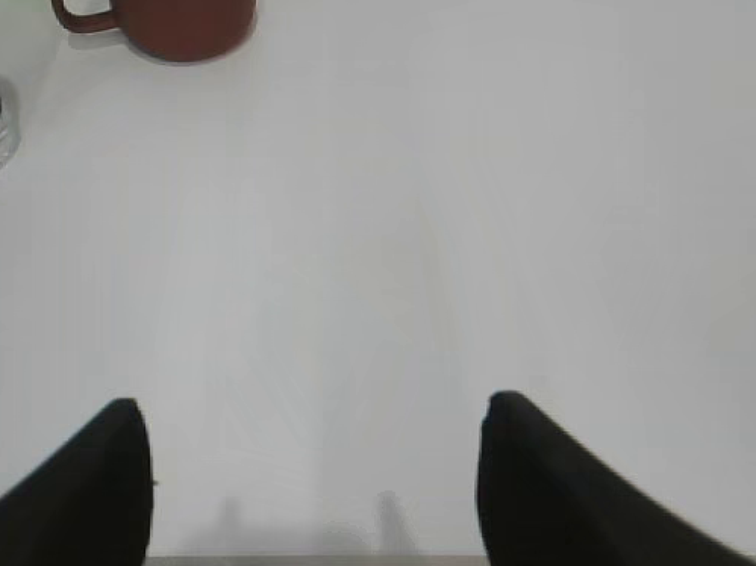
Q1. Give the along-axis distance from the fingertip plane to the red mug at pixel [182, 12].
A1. About 13.3in, forward only.

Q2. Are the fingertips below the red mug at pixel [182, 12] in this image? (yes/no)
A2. Yes.

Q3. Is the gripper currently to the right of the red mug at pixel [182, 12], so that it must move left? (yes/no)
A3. Yes

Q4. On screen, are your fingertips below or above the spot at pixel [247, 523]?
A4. In the image, the fingertips are above the spot at pixel [247, 523].

